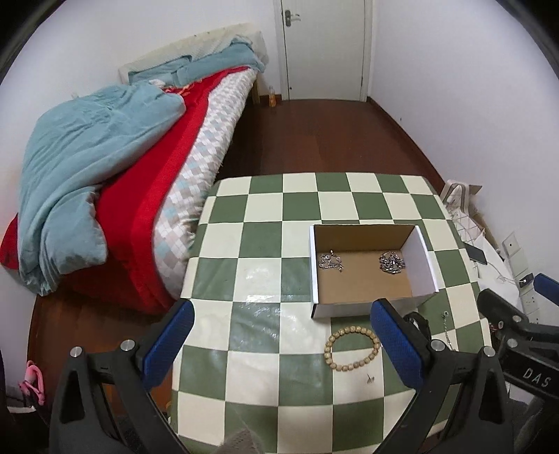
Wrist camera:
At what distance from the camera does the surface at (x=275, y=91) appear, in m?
about 1.822 m

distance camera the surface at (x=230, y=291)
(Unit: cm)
about 32.4 cm

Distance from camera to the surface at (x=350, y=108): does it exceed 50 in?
yes

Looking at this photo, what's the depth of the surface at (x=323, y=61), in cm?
about 152.3 cm

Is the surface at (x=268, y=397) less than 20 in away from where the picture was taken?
yes

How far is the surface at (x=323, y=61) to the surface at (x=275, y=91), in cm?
about 59.3 cm

